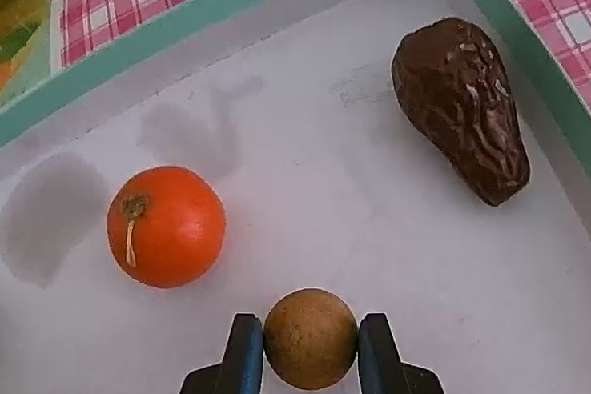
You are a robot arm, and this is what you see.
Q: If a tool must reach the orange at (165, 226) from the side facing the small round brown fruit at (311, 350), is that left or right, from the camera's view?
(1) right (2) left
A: (1)
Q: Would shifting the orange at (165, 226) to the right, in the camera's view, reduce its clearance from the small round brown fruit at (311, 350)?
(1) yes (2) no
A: (1)
